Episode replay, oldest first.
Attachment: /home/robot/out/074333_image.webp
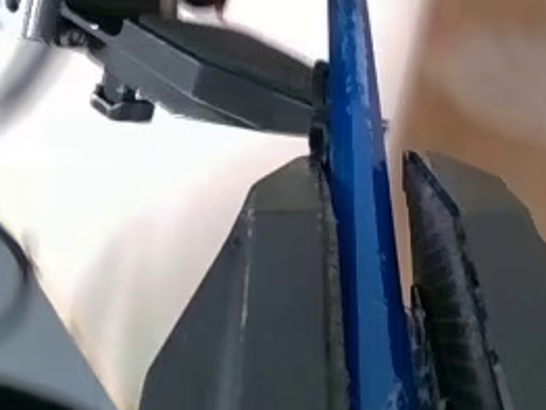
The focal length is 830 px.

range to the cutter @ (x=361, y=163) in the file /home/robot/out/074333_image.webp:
0.086m.
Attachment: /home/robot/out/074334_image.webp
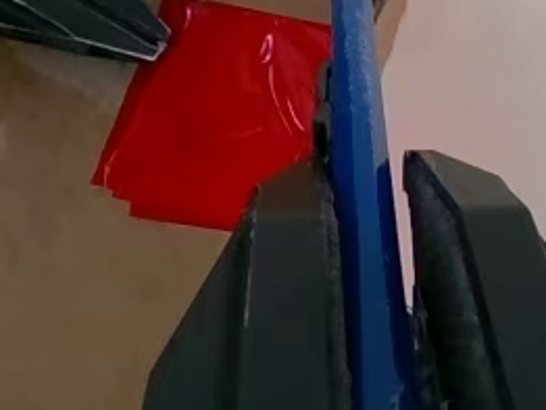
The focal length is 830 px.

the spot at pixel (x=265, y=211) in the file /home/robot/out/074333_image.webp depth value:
0.077m.
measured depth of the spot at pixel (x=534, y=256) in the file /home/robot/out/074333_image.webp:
0.072m.
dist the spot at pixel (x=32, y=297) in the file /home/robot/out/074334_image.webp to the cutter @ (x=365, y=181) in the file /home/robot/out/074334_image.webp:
0.097m.
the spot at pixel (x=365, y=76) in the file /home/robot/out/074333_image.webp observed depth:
0.100m.
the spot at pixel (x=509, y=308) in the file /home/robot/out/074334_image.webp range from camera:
0.065m.
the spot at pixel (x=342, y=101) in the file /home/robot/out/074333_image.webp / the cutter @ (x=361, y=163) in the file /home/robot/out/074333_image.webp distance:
0.013m.
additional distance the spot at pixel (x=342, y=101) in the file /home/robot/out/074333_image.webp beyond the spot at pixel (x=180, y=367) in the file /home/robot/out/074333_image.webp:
0.030m.
